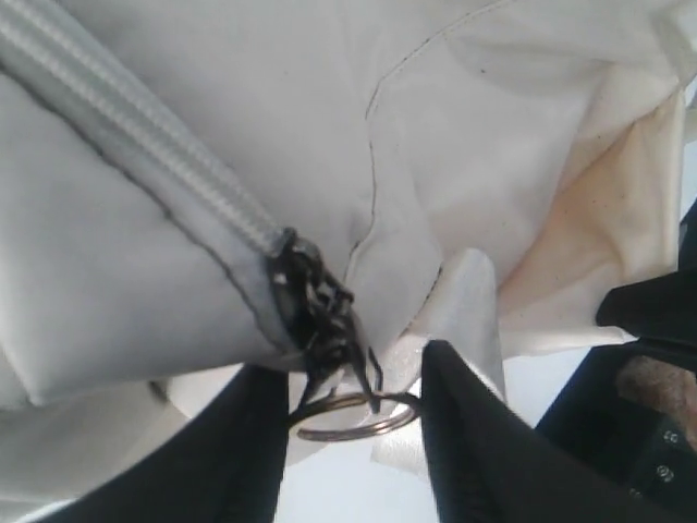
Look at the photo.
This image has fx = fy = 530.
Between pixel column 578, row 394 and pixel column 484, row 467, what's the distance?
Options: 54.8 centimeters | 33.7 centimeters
33.7 centimeters
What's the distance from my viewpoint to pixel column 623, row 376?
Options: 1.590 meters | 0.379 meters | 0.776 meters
0.379 meters
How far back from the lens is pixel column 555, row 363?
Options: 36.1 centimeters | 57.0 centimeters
36.1 centimeters
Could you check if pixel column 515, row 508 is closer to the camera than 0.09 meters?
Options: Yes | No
Yes
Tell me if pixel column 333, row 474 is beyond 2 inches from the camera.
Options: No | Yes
Yes
